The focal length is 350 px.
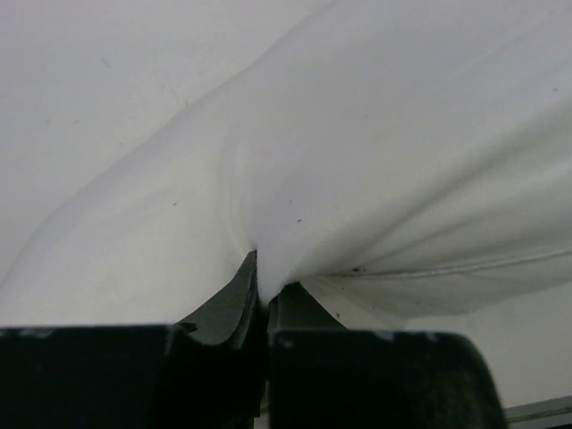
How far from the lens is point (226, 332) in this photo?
0.230 ft

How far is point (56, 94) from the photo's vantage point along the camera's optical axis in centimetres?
46.5

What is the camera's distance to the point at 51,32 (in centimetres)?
48.0

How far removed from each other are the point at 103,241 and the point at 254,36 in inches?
12.23

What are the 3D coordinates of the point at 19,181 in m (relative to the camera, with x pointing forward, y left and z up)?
(0.453, 0.346, 0.048)

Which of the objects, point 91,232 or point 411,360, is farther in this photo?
point 91,232

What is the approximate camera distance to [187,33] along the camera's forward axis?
17.91 inches

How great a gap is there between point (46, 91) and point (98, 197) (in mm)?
180

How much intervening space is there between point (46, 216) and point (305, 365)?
1.677 ft

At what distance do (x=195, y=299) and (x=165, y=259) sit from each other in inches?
2.18

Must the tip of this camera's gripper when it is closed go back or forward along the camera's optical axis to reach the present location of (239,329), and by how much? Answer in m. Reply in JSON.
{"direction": "back", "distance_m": 0.075}

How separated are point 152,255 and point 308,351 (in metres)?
0.379

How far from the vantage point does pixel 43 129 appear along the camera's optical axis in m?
0.460

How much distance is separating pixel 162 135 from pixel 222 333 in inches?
15.92

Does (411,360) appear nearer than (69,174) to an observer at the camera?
Yes

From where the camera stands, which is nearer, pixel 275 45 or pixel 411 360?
pixel 411 360

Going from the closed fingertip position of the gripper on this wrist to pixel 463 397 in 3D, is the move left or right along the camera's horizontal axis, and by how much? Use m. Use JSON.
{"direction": "right", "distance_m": 0.020}

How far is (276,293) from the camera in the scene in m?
0.097

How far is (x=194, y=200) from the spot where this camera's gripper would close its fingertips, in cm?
25.6

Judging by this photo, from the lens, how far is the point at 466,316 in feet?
1.209

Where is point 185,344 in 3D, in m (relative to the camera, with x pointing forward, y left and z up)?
(0.039, 0.011, -0.014)

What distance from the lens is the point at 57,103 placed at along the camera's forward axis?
46.3 centimetres

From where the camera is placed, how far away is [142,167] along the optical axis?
1.374 feet

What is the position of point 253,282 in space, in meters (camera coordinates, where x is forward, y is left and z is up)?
(0.107, 0.009, -0.020)

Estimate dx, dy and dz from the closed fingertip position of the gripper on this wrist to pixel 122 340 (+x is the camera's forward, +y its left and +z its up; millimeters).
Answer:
(-117, 10, 6)
